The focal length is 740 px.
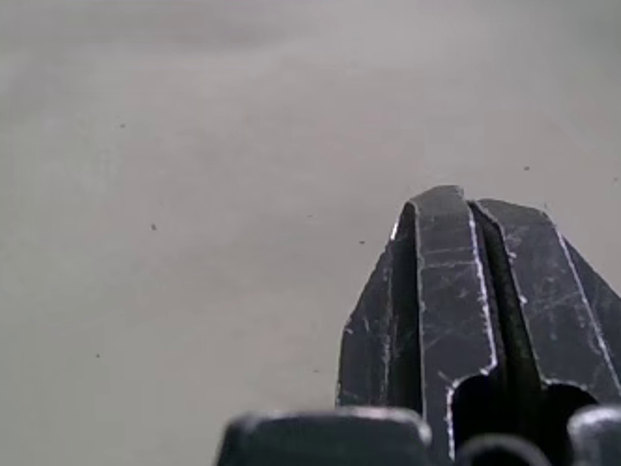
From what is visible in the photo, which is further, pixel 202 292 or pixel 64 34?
pixel 64 34

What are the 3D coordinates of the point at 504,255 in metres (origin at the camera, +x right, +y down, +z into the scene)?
(0.020, 0.002, 0.076)

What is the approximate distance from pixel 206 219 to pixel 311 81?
0.193 ft

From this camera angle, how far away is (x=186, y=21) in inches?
9.79

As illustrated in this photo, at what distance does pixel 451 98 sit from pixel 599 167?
0.161ft

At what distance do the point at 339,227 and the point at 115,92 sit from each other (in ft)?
0.288

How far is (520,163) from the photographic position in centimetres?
18.9

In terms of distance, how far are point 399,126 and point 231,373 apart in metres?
0.085

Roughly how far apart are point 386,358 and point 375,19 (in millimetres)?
192

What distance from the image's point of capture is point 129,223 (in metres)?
0.194

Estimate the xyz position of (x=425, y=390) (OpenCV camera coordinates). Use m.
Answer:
(0.010, 0.013, 0.062)

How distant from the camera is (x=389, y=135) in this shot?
0.204m

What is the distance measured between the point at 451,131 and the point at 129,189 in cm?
8.7

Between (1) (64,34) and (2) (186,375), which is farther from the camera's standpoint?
(1) (64,34)

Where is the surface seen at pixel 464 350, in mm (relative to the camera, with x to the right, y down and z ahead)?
(14, 10, 65)

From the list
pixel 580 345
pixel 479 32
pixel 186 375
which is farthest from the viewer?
pixel 479 32

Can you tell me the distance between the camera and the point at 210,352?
0.166m

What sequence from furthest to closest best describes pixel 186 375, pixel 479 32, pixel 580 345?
1. pixel 479 32
2. pixel 186 375
3. pixel 580 345

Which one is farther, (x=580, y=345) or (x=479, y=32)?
(x=479, y=32)

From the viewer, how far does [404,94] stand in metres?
0.214

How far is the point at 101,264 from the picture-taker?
0.186 metres

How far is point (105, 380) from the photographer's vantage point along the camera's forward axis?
16.5 cm

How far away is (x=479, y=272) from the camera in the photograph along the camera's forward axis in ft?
0.240
